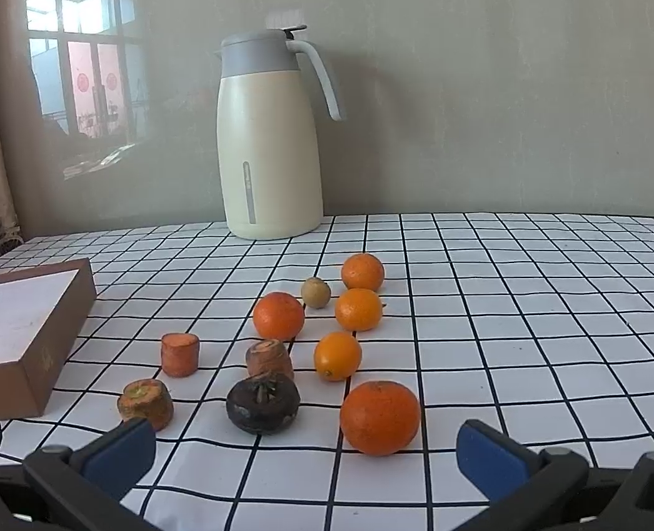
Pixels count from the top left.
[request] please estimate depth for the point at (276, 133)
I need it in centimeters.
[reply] 55.9cm
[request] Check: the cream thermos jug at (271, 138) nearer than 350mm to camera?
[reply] no
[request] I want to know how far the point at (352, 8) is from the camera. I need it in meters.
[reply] 0.614m
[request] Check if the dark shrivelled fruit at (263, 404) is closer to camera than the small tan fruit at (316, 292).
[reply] yes
